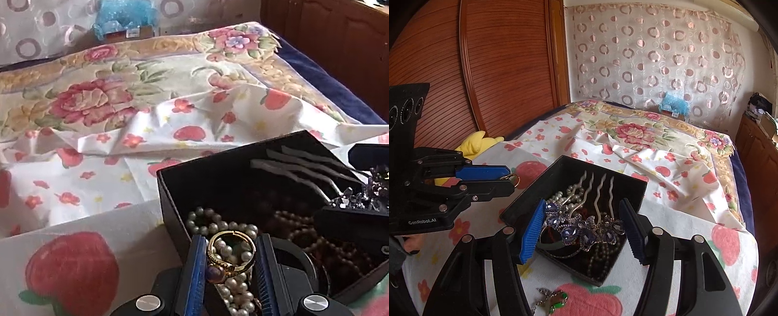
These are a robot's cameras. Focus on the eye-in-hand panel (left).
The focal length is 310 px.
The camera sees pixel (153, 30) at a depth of 175 cm.
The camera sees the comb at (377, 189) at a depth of 14 cm.
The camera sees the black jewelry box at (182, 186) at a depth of 22 cm.
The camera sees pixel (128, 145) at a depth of 74 cm.
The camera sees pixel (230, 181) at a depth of 24 cm.
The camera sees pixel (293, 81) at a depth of 102 cm.
